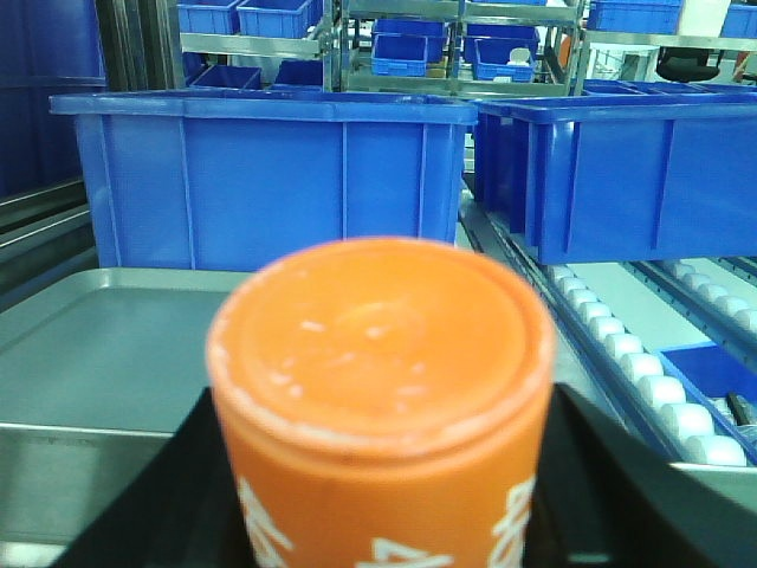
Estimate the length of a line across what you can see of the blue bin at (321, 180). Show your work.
Actual size ≈ 32.4 cm
Edge pixels: (85, 180), (460, 180)
Size in the image = 460 − 85 = 375 px
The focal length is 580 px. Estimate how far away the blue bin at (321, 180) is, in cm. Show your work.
Depth = focal length × actual size ÷ size in the image = 580 × 32.4 ÷ 375 = 50.1 cm
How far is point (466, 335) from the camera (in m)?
0.077
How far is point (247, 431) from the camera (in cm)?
6.8
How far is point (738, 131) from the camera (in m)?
0.625
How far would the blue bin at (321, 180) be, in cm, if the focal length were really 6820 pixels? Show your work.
Depth = focal length × actual size ÷ size in the image = 6820 × 32.4 ÷ 375 = 589.2 cm
